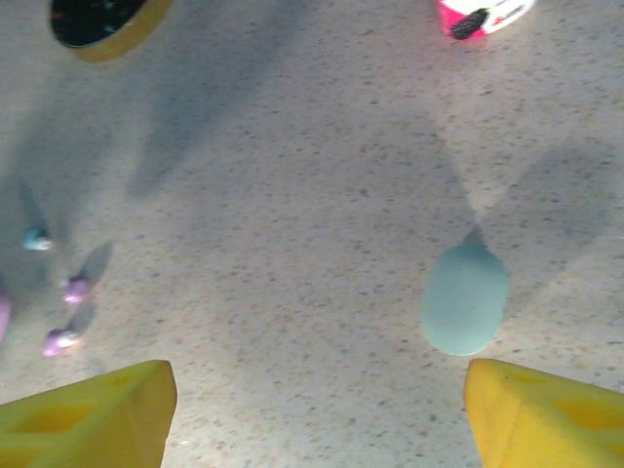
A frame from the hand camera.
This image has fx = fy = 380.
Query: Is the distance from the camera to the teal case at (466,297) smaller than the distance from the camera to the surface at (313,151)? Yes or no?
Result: yes
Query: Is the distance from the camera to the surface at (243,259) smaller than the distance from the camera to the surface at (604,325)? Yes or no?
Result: no
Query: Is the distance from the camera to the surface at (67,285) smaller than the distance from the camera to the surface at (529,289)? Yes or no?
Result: no
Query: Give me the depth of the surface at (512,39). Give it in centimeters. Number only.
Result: 25.0
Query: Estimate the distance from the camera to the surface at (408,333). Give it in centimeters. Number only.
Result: 22.9
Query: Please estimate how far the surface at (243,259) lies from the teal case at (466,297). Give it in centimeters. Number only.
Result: 15.3
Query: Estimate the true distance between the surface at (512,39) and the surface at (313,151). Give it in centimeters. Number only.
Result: 15.1
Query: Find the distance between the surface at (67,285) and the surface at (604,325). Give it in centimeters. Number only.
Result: 37.7
